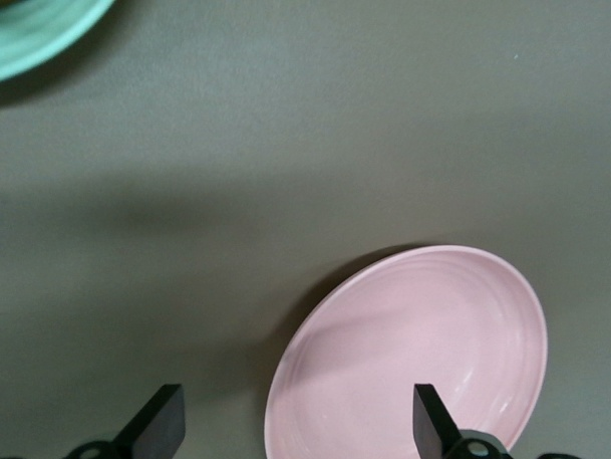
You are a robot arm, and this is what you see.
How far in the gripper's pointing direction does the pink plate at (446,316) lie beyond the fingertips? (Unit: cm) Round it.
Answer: 10 cm ahead.
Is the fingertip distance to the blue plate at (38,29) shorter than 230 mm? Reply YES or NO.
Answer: YES.
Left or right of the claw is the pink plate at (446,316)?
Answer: Going by the photo, right.
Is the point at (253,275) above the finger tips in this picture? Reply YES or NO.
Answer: YES.
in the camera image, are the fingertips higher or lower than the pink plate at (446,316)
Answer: The fingertips are lower in the camera image.
